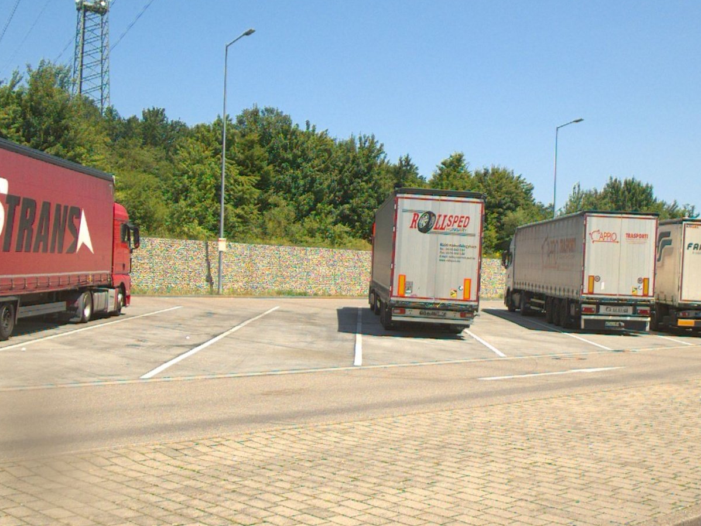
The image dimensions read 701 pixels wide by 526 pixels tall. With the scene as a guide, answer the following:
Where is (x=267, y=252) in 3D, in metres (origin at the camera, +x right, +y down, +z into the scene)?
(-4.49, -0.56, 51.34)

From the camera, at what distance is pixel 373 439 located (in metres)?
8.54

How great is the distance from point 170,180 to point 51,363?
1453 inches

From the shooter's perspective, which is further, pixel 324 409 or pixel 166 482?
pixel 324 409

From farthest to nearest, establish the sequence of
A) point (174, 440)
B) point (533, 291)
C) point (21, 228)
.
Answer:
point (533, 291), point (21, 228), point (174, 440)

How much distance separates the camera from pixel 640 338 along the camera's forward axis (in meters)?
30.4

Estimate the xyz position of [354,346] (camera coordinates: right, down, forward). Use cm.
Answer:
(8, 192, 2282)

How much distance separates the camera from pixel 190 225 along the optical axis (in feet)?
165

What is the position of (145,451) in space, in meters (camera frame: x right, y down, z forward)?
(-1.66, 1.45, 7.65)

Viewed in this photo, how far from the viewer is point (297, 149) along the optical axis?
5788cm

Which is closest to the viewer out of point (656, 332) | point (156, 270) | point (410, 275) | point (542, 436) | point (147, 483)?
point (147, 483)

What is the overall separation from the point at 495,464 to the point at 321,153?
54.1 m

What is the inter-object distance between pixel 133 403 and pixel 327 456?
502cm

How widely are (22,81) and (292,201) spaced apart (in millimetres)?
16627

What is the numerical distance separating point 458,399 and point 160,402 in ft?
13.0

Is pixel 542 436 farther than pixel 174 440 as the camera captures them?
Yes

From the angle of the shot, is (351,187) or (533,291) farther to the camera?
(351,187)

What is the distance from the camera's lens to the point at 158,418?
10.5m

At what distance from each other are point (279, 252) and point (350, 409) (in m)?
40.7

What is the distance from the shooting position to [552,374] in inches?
675

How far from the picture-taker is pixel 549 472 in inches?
287

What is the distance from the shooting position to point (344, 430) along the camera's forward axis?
29.5ft

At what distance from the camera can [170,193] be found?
2058 inches
